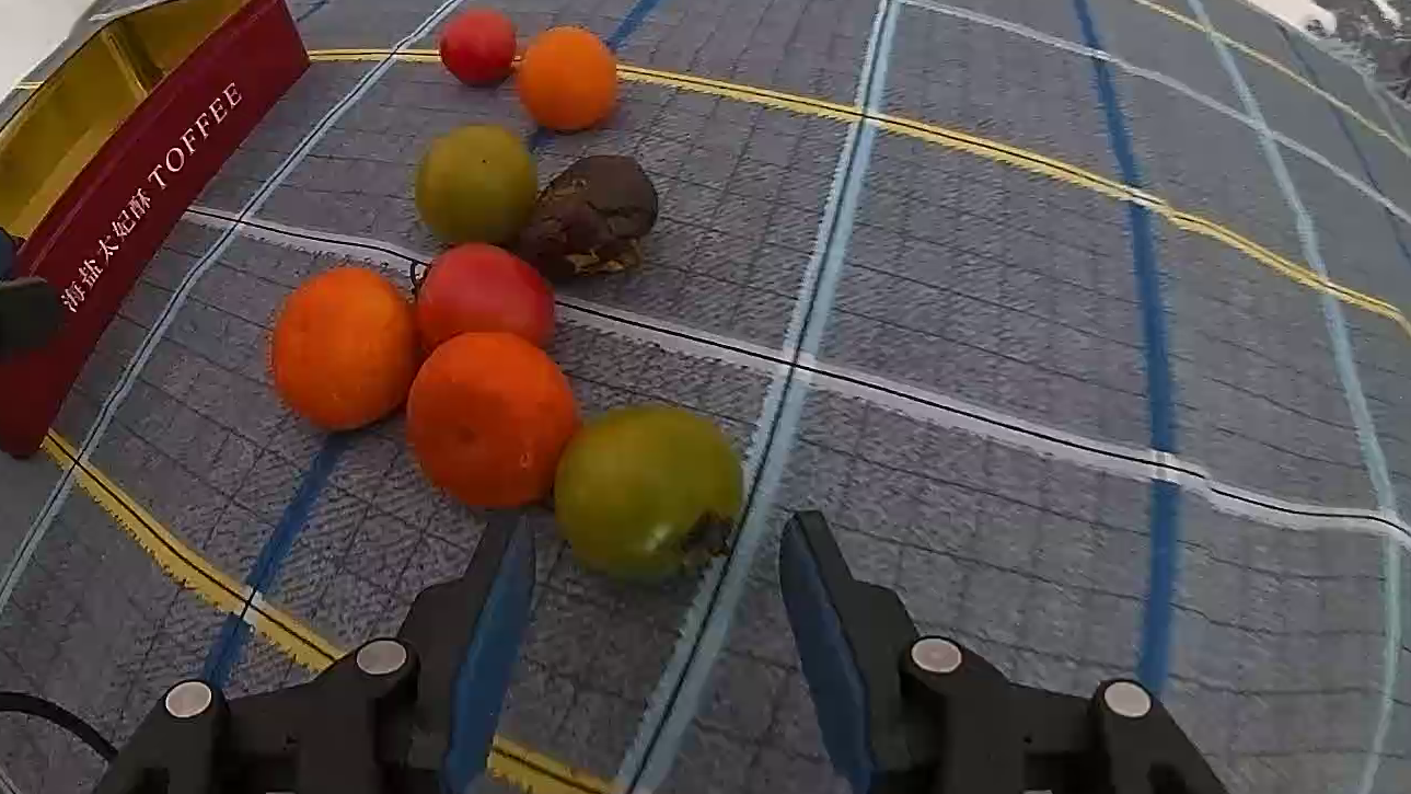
Is the width of the green fruit @ 650,488 under 50 millimetres?

yes

Which vertical direction in the frame gets the red fruit @ 474,290 over to the green fruit @ 650,488?

down

To land on the dark brown fruit @ 590,216, should the green fruit @ 650,488 move up or down on screen?

up

